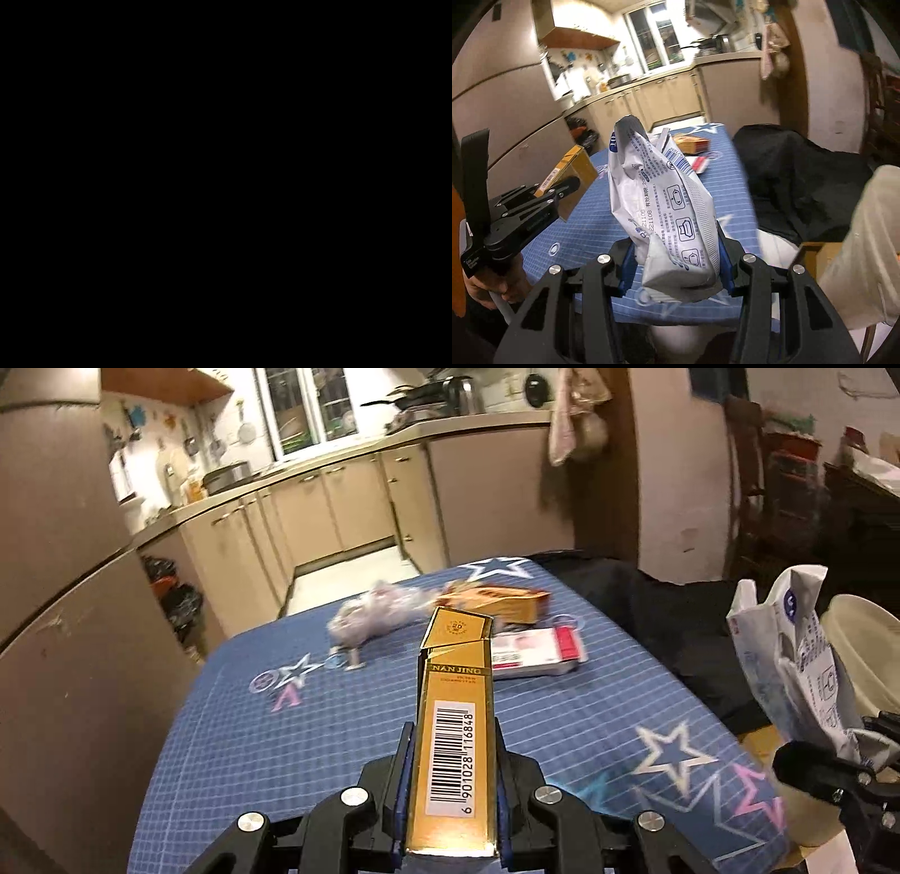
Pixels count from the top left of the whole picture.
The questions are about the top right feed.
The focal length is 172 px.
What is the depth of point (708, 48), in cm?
119.1
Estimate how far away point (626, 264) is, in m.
0.08
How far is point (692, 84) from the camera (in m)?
2.20
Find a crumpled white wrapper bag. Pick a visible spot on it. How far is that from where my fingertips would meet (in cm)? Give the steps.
Where the fingertips would meet: pixel (678, 231), depth: about 12.9 cm
Crumpled white wrapper bag: pixel (664, 201), depth: about 9.6 cm
Ahead = object depth - fingertip depth = 9.6 - 12.9 = -3.3 cm
Right of the fingertips: about -0.9 cm
Down from the fingertips: about -2.7 cm
Total distance = sqrt(ahead^2 + right^2 + down^2) = sqrt((-3.3)^2 + (-0.9)^2 + (-2.7)^2) = 4.4 cm
